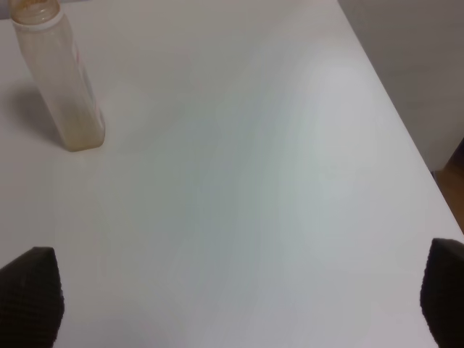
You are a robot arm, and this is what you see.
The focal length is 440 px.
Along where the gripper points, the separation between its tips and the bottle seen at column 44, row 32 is 27.9 cm.
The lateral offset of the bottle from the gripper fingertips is 14.6 cm left.
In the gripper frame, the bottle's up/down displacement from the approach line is 4.1 cm up.
